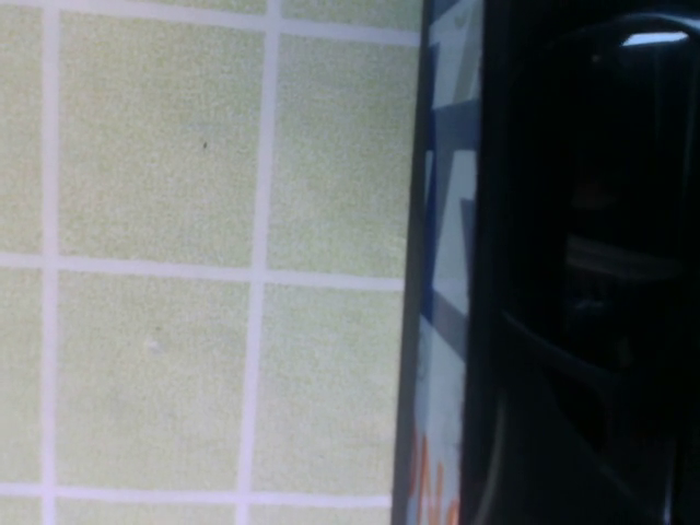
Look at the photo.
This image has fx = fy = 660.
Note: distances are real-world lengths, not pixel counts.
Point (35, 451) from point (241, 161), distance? Close to 7.2 centimetres.
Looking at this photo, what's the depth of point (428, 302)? Looks like 12.5 centimetres.
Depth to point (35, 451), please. Roughly 13.4 centimetres.
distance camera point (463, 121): Looks like 10.4 centimetres.
